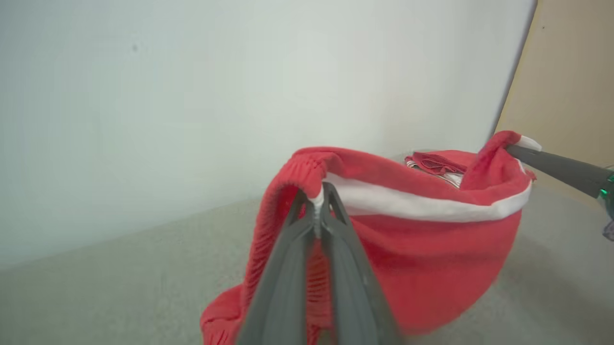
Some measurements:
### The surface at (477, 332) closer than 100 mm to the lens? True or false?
False.

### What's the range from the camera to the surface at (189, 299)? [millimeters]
233 mm.

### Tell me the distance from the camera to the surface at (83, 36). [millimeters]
339 mm.

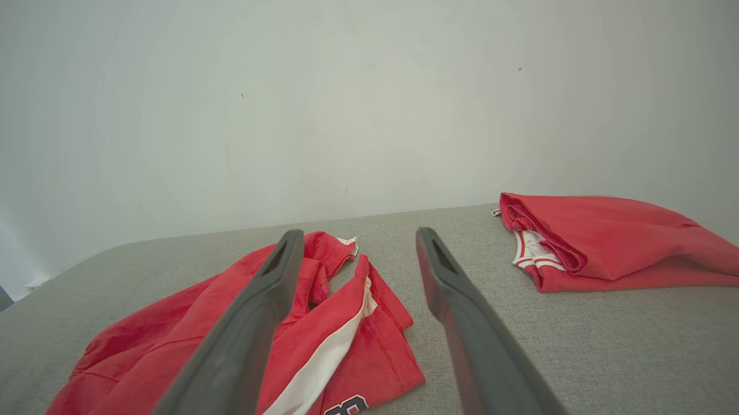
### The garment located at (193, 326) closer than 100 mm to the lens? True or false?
False.

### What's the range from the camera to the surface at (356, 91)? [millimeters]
586 mm.

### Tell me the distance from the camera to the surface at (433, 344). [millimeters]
235 mm.

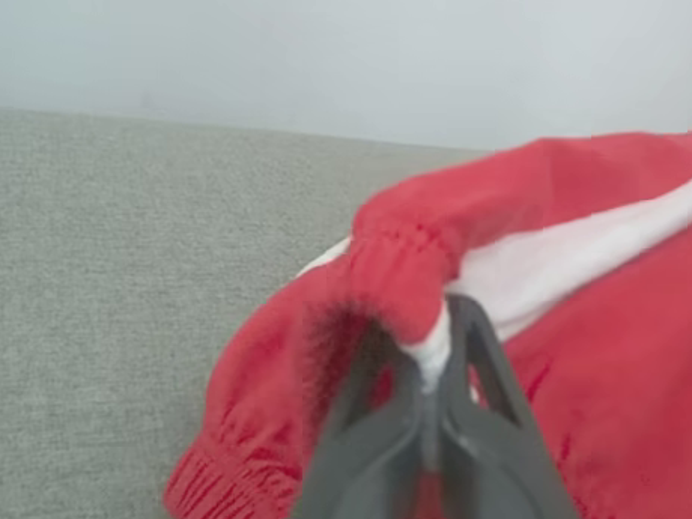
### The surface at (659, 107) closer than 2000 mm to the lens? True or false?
True.

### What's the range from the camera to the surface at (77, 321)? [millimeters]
220 mm.

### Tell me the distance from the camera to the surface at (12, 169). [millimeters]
288 mm.

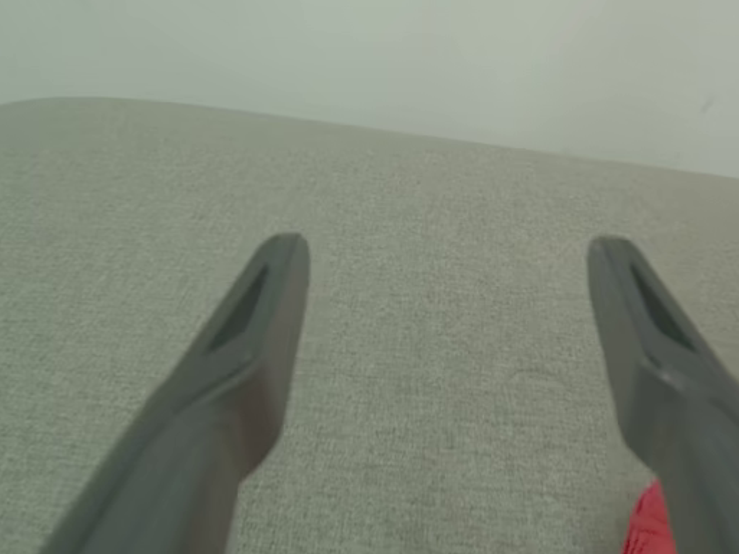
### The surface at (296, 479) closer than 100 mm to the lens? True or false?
False.

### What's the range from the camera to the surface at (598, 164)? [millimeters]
463 mm.

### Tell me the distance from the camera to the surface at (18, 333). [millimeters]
286 mm.

